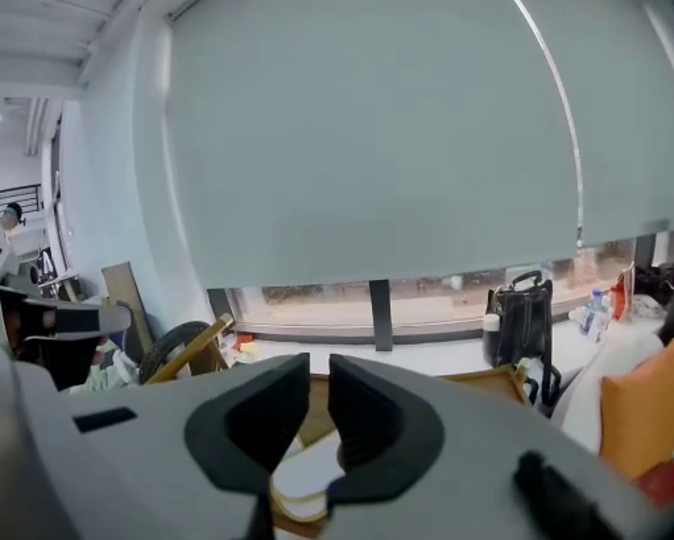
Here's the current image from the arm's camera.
Need depth of pixel (178,357) from the camera. In cm, please. Digits only.
33.8
Estimate depth: pixel (453,303). In cm, please. Digits only.
101.1
Say whether pixel (334,328) sits closer to the lens than pixel (446,184) does. True or false?
false
